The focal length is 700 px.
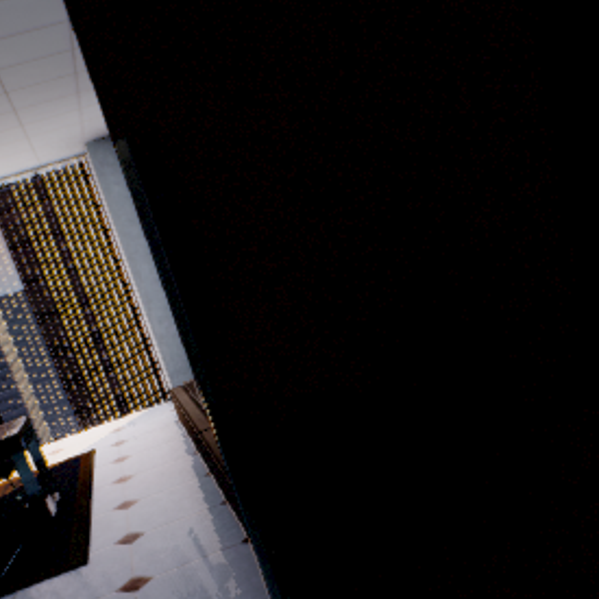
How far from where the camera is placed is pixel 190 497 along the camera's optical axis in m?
4.78

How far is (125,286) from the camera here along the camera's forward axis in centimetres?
863

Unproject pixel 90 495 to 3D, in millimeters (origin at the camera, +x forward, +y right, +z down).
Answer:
(5525, -1764, 1660)

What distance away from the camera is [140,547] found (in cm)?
410

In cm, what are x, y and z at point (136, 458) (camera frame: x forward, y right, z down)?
(635, -157, 154)

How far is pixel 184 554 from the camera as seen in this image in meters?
3.82

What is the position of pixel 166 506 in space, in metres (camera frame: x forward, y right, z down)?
(4.74, -0.96, 1.50)

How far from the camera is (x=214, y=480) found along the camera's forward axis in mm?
5023

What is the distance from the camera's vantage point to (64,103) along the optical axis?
19.2ft

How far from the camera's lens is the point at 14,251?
200 feet

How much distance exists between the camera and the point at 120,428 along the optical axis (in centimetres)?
798

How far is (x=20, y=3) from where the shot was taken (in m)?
3.81
